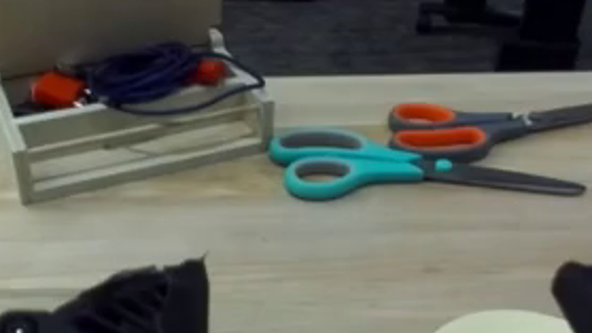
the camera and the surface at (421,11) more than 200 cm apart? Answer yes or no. Yes
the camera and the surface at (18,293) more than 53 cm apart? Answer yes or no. No
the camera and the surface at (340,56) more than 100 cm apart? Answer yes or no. Yes
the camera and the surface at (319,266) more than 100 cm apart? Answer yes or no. No
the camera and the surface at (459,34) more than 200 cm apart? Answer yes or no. Yes
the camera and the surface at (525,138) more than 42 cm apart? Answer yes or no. Yes
